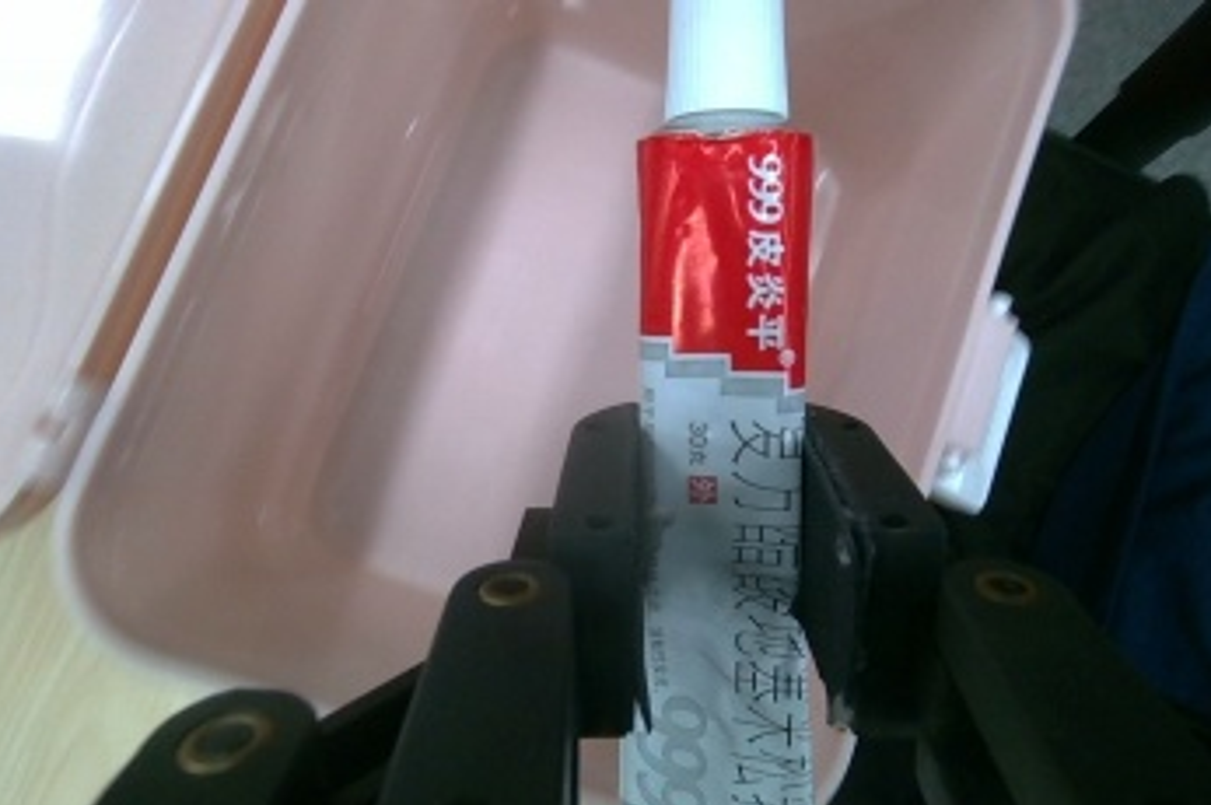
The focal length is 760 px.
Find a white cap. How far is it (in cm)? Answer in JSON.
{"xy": [729, 78], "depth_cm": 9.3}
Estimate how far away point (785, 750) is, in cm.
9.6
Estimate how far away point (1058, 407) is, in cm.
36.6
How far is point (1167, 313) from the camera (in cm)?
36.5
